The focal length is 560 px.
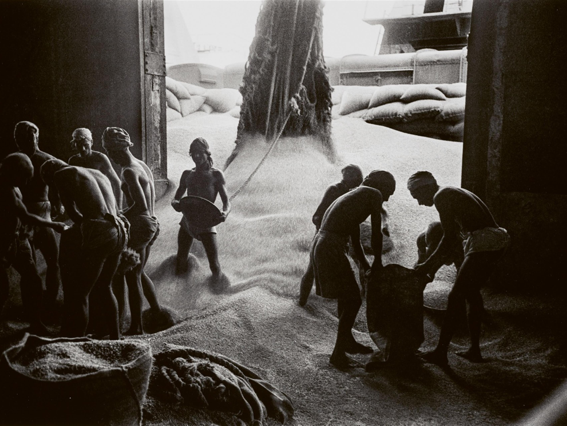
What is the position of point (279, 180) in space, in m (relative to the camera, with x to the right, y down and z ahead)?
(-0.05, -0.42, 7.34)

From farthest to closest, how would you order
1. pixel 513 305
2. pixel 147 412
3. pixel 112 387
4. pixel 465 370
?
pixel 513 305
pixel 465 370
pixel 147 412
pixel 112 387

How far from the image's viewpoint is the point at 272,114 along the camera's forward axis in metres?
8.34

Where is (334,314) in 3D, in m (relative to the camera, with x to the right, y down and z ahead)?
(0.46, 0.91, 5.07)

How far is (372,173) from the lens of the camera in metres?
4.29

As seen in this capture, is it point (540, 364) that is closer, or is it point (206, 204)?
point (540, 364)

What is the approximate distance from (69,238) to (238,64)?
36.3ft

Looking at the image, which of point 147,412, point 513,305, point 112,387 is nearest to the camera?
point 112,387

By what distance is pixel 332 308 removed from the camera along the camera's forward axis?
5174 mm

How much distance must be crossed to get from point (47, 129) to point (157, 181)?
5.02 ft

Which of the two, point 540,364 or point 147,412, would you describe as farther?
point 540,364

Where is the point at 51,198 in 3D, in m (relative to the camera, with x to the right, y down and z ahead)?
(-1.76, -0.11, 4.31)

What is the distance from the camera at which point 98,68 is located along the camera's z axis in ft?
19.8

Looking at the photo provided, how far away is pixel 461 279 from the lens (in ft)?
13.2

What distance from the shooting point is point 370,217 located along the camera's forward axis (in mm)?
6438

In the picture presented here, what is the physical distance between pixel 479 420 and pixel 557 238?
234 centimetres

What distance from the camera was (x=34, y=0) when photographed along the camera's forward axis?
210 inches

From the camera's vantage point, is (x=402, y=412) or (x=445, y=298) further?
(x=445, y=298)

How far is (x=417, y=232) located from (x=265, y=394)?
3.24 meters

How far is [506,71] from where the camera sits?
16.8 ft

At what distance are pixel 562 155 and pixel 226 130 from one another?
236 inches

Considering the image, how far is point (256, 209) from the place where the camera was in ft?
22.6

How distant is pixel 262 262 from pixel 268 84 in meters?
3.41
